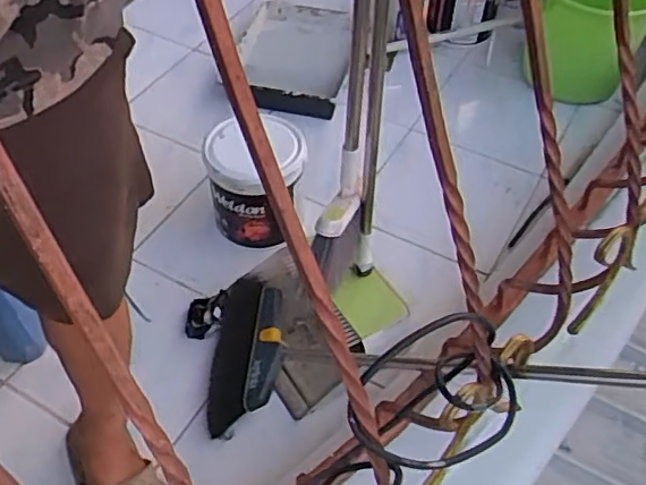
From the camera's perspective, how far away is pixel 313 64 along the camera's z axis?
1580 millimetres

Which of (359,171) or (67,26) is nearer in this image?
(67,26)

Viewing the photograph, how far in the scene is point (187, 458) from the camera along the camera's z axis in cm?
105.8

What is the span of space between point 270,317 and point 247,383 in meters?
0.118

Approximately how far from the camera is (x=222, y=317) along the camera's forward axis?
1.117m

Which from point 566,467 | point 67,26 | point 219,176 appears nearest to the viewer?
point 67,26

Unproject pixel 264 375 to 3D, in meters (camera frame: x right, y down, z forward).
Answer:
(-0.091, 0.207, 1.030)

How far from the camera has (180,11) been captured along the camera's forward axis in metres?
1.713

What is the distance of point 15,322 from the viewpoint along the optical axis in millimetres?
1047

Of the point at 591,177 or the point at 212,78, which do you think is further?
the point at 212,78

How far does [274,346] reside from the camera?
3.430 feet

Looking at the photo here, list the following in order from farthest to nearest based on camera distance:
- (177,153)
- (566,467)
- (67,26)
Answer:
(566,467) → (177,153) → (67,26)

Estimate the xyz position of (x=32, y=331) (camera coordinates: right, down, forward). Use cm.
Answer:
(-46.5, 14.2, 105.7)

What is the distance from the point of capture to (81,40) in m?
0.439

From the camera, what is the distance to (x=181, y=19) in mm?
1704

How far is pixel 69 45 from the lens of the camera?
0.432m

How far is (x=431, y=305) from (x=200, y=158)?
60.8 centimetres

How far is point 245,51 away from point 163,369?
86.9 centimetres

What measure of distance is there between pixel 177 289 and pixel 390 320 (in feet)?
1.265

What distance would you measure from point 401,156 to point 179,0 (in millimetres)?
741

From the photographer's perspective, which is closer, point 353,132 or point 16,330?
point 353,132

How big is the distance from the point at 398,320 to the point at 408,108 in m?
0.561

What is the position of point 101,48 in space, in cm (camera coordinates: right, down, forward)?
(-15.4, -13.5, 46.1)
